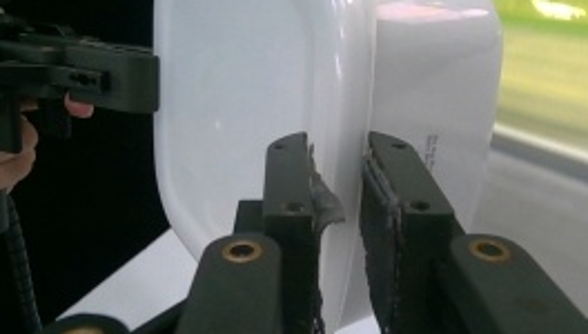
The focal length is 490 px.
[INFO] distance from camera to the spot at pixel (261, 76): 14.0 centimeters.
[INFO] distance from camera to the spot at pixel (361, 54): 9.8 centimeters.
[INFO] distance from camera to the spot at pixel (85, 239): 128.9 centimeters.
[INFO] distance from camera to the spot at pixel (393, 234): 7.9 centimeters.
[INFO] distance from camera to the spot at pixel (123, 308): 54.7 centimeters.
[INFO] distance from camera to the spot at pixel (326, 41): 9.9 centimeters.
